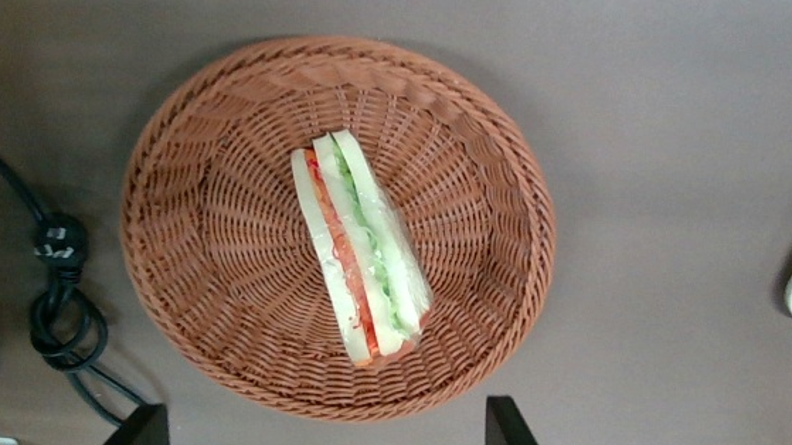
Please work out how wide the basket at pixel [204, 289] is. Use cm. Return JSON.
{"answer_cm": 28.7}
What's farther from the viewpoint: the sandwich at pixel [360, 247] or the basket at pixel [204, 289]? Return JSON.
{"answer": "basket"}
